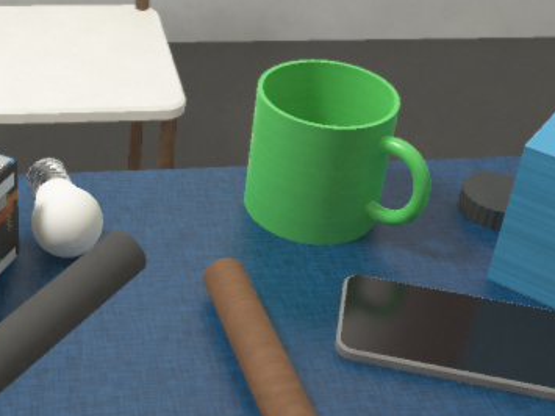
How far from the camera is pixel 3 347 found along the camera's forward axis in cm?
39.8

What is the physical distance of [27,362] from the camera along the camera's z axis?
40.4 centimetres

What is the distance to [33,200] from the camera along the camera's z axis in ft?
2.187

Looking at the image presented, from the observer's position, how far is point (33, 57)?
1836mm

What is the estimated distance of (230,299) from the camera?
0.574 meters

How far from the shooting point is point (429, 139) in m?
2.672

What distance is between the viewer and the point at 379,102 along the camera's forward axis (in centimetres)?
68.0

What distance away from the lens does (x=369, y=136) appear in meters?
0.628

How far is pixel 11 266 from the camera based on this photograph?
61.0cm
